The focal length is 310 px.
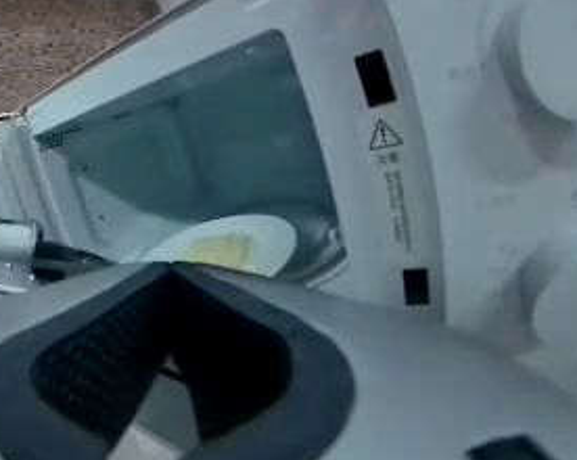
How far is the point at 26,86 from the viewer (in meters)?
1.518

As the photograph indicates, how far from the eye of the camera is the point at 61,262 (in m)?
0.179

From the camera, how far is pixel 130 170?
37.4cm

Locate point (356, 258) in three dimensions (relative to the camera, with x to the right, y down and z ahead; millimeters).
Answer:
(32, 14, 165)

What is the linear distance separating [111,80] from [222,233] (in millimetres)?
198

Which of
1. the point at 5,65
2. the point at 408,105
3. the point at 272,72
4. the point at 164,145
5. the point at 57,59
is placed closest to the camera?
the point at 408,105

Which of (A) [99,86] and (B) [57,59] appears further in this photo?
(B) [57,59]

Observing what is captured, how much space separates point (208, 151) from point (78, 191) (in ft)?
0.636

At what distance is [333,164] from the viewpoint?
5.62 inches

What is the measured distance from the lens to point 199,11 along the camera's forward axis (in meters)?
0.116

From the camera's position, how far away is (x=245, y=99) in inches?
14.63

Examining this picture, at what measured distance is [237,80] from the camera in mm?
362

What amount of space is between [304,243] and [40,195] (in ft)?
0.850

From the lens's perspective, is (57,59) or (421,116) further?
(57,59)

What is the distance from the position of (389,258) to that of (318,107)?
7.5 cm

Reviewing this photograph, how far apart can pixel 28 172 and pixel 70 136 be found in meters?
0.060

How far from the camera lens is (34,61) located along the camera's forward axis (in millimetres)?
1531

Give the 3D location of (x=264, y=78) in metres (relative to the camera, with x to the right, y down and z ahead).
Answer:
(-0.021, -0.175, 0.350)

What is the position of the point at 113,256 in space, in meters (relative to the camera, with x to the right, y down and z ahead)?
(-0.192, 0.041, 0.336)

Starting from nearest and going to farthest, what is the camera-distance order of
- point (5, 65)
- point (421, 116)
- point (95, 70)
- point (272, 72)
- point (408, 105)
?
point (421, 116) < point (408, 105) < point (95, 70) < point (272, 72) < point (5, 65)

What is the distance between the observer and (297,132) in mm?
372

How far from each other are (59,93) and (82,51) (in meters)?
2.578

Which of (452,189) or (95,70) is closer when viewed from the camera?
(452,189)
